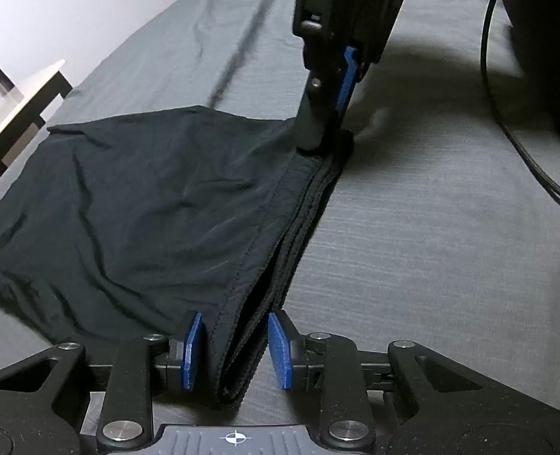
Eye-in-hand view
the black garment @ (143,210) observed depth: 267 mm
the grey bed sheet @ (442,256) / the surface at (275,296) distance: 86 mm
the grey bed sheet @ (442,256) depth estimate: 179 mm
